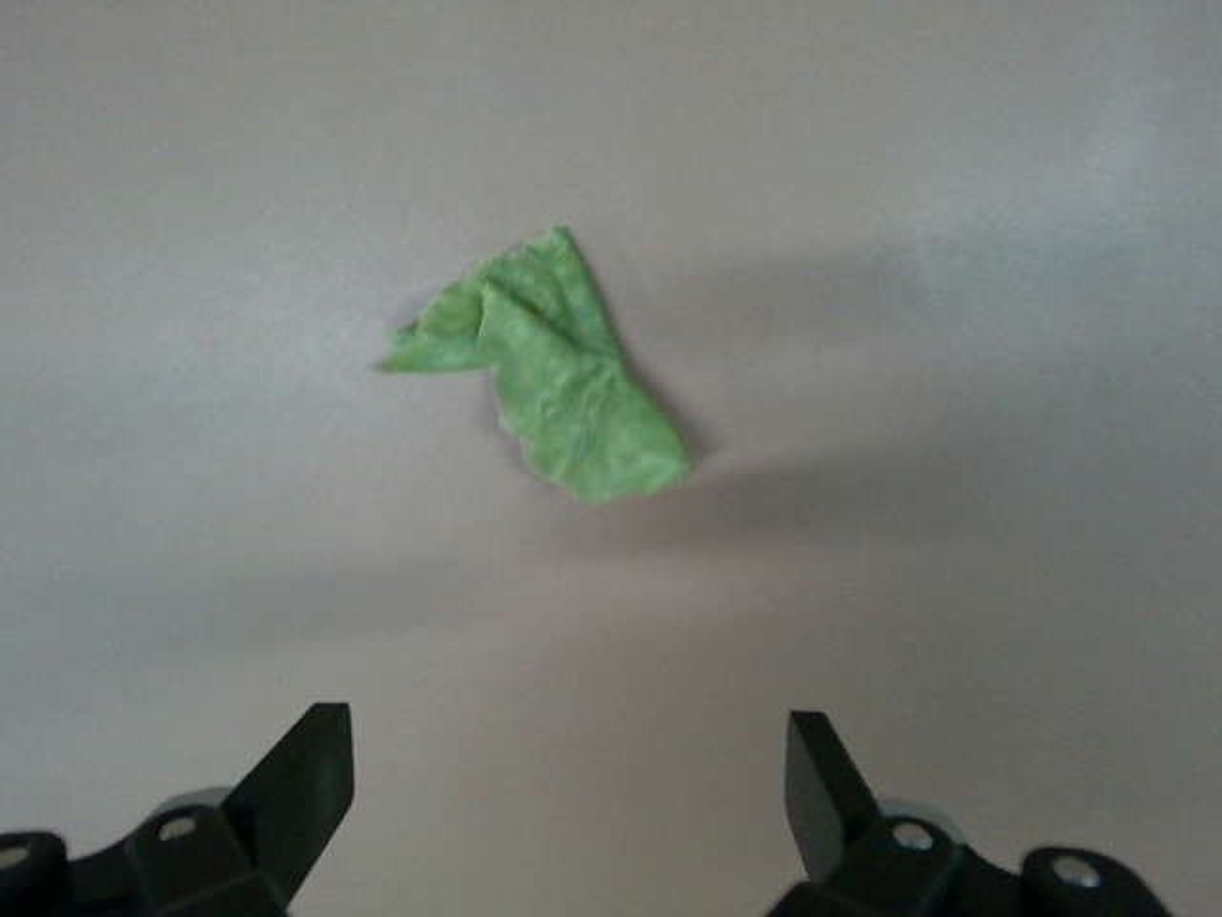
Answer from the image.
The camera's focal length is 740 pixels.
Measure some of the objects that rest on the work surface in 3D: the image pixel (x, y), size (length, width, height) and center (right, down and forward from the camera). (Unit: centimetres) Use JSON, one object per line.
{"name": "green cloth", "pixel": [531, 316], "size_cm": [10.7, 8.8, 2.7], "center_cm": [-3.3, -2.5, 29.6]}

